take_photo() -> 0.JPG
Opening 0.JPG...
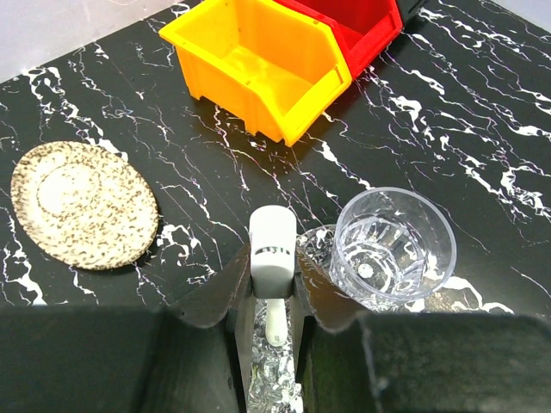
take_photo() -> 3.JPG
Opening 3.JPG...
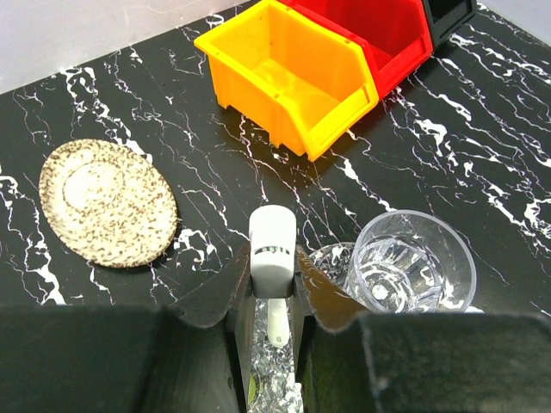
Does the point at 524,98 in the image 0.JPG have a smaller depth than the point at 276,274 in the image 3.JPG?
no
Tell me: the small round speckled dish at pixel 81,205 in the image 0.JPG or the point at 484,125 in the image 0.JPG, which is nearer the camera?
the small round speckled dish at pixel 81,205 in the image 0.JPG
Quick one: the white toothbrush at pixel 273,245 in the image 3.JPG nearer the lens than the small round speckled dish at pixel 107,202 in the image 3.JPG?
yes
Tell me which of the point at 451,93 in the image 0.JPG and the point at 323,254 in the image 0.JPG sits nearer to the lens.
the point at 323,254 in the image 0.JPG
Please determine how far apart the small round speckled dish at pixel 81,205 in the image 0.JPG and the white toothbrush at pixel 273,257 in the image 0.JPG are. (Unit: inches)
roughly 12.5 inches
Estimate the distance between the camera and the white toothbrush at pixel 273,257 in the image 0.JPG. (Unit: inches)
roughly 3.9 inches
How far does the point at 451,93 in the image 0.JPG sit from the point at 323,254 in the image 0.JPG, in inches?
roughly 10.8 inches
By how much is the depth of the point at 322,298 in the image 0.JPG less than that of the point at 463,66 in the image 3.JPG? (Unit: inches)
14.8 inches
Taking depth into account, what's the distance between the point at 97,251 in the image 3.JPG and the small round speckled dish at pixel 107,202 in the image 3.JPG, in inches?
roughly 2.2 inches
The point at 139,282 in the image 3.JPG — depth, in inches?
roughly 12.5 inches
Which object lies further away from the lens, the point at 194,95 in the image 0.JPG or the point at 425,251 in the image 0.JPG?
the point at 194,95 in the image 0.JPG
